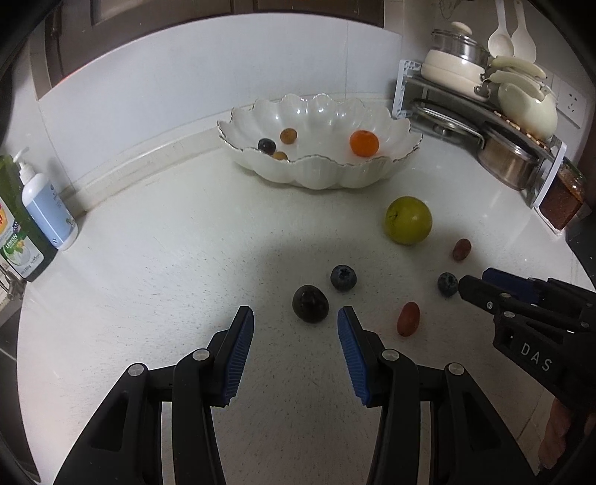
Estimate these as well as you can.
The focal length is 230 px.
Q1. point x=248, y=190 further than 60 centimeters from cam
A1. no

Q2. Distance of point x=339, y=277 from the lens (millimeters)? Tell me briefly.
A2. Point x=339, y=277 sits 184 millimeters from the camera.

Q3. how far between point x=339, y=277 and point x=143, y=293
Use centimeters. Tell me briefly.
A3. The real-world distance between point x=339, y=277 and point x=143, y=293 is approximately 18.8 centimeters.

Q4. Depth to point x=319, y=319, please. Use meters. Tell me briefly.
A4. The distance from the camera to point x=319, y=319 is 0.168 meters.

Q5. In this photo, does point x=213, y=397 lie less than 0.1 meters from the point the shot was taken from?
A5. yes

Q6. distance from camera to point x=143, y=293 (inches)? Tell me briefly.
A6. Point x=143, y=293 lies at roughly 7.5 inches from the camera.

